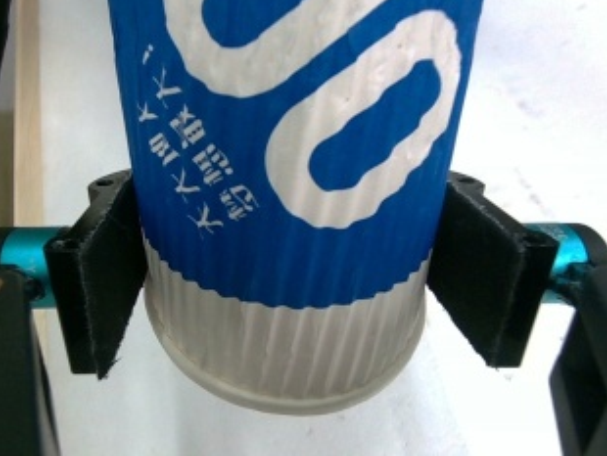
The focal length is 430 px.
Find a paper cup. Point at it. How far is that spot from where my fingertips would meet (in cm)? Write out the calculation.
Where the fingertips would meet: pixel (280, 245), depth ≈ 11.2 cm
Paper cup: pixel (294, 85), depth ≈ 6.2 cm
Ahead = object depth - fingertip depth = 6.2 - 11.2 = -5.0 cm
Right of the fingertips ≈ -0.2 cm
Down from the fingertips ≈ -2.6 cm
Distance = √(ahead² + right² + down²) = √((-5.0)² + (-0.2)² + (-2.6)²) = 5.6 cm
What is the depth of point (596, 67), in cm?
30.8
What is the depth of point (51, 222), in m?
0.198
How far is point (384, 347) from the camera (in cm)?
9.0
